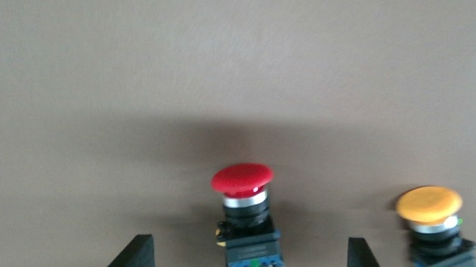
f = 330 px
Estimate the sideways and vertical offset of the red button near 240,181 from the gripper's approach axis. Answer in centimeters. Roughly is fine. left: 1 centimeter, up: 2 centimeters
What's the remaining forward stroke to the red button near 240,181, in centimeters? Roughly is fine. 4 centimeters
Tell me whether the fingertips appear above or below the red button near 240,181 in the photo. below
